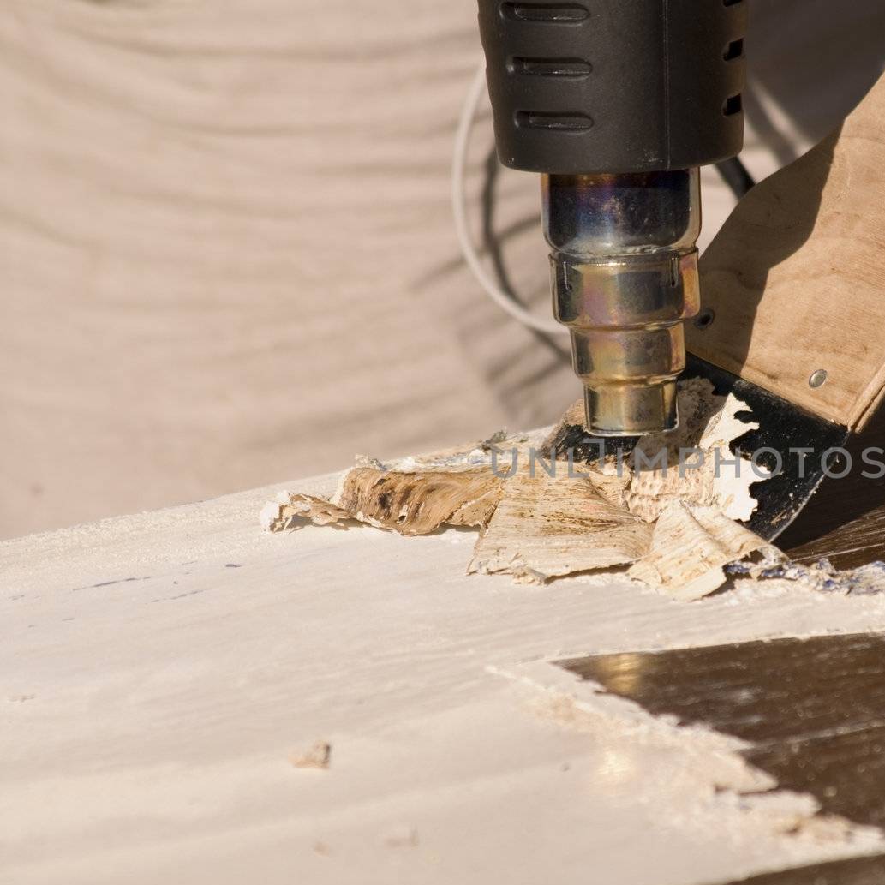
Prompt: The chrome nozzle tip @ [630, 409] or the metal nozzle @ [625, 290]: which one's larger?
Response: metal nozzle

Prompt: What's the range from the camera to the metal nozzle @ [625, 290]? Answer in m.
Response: 0.569

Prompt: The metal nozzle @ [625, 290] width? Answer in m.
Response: 0.040

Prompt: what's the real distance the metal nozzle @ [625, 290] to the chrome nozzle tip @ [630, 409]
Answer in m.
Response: 0.040

